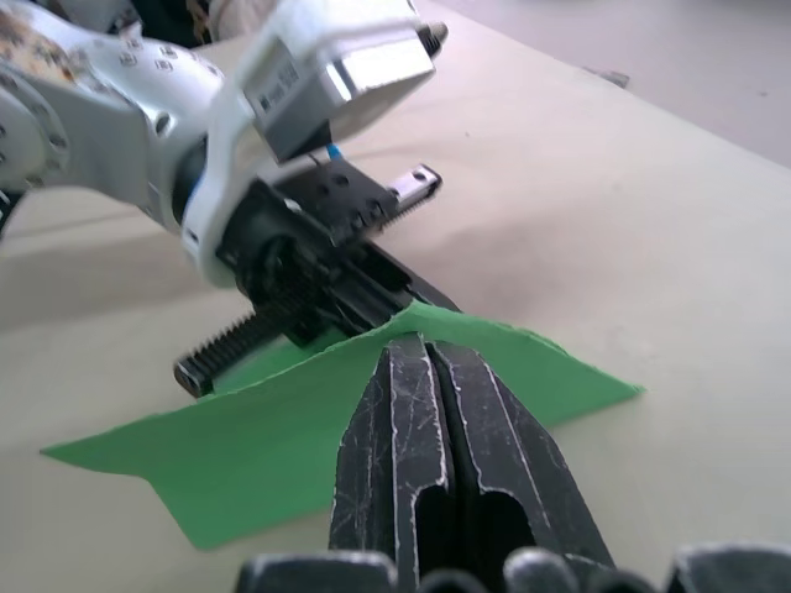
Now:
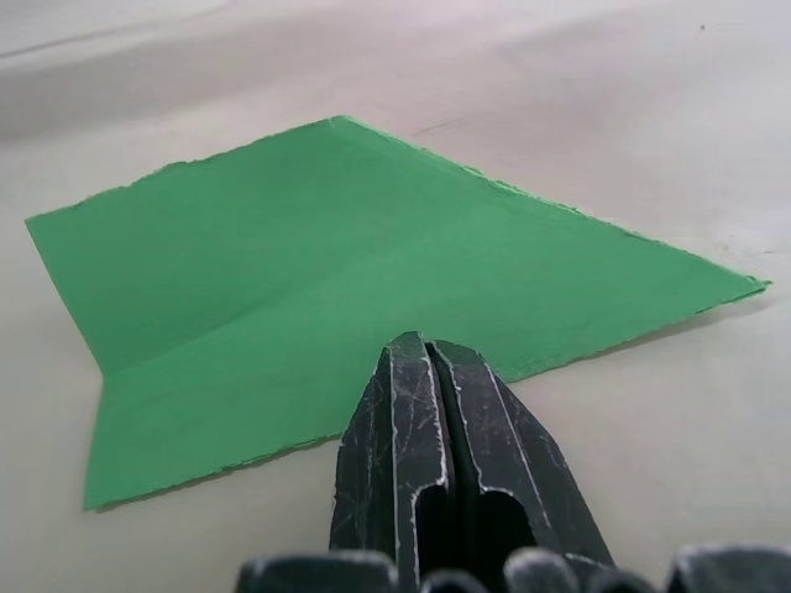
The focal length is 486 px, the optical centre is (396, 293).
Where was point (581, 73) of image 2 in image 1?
[545, 239]
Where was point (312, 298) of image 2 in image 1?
hidden
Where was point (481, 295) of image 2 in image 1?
hidden
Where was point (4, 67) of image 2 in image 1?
[101, 227]
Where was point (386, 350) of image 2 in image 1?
on the gripper
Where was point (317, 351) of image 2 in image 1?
hidden
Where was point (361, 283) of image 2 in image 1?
hidden
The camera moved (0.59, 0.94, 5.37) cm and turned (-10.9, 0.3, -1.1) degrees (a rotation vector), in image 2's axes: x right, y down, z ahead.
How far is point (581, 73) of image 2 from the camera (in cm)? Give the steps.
Same point in image 1: (545, 239)
Lens distortion: small
Without the rotation = (545, 239) rotated by (10.9, -0.3, 1.1) degrees = (550, 145)
Shift in y = 145 − 73 = 72 px
Pixels from centre = 145 − 293 = -148 px
Depth = (focal length × move down − pixels from centre × move ahead) / shift = (486 × 0.94 − (-148) × 5.37) / 72 = (456.84 − (-794.76)) / 72 = 1251.6 / 72 = 17.4 cm
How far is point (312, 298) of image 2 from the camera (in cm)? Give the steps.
Same point in image 1: hidden, so can't triangulate
Depth by eye ≈ 12.2 cm
